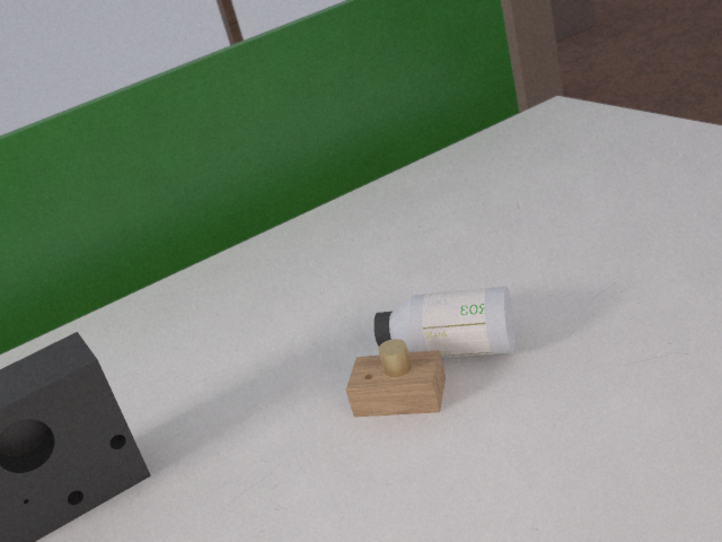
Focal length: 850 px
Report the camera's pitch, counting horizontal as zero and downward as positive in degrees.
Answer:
27
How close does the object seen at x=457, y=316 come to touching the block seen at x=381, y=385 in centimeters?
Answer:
0.9
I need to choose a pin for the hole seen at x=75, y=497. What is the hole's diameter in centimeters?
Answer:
1.3
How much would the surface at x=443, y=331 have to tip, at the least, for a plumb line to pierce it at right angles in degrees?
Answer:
68
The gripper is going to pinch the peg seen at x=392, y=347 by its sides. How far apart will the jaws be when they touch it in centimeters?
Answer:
2.2
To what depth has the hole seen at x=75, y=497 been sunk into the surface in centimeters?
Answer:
1.6
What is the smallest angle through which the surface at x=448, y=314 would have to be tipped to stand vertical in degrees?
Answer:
50
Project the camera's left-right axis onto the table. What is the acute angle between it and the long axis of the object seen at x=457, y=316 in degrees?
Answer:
12
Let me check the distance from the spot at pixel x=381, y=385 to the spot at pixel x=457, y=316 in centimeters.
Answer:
8.3
